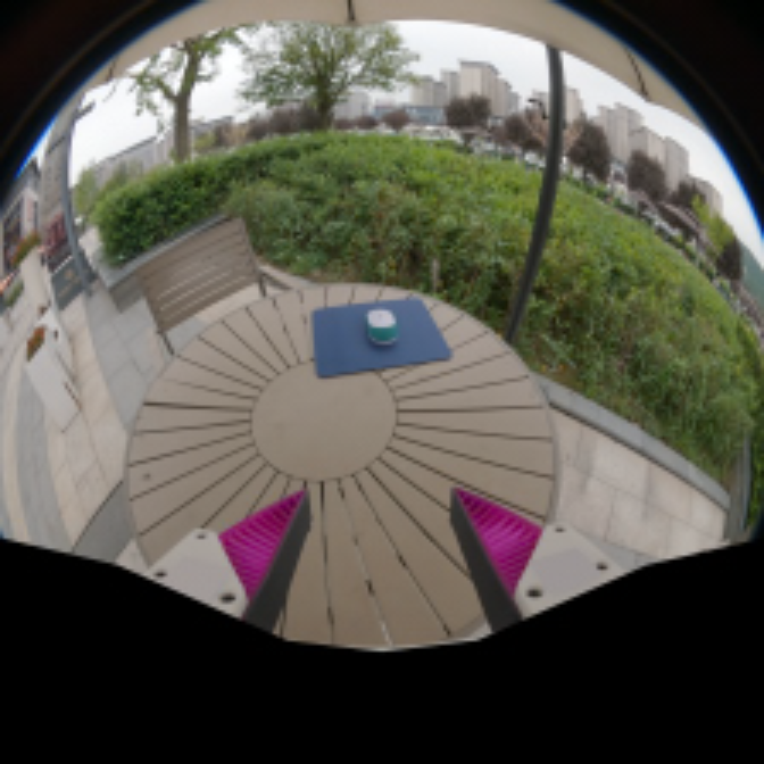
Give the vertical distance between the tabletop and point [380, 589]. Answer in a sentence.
Relative to the tabletop, the height of point [380, 589] is 0.0 inches.

